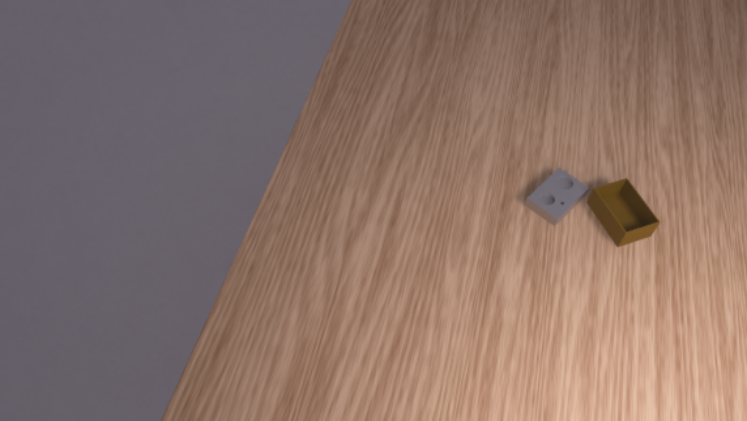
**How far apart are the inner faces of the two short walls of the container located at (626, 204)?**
about 0.08 m

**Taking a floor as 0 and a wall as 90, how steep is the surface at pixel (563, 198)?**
about 0 degrees

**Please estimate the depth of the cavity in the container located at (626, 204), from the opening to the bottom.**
about 0.03 m

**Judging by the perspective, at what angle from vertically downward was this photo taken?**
about 37 degrees

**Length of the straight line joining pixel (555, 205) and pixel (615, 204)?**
about 0.10 m

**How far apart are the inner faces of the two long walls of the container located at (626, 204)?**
about 0.05 m

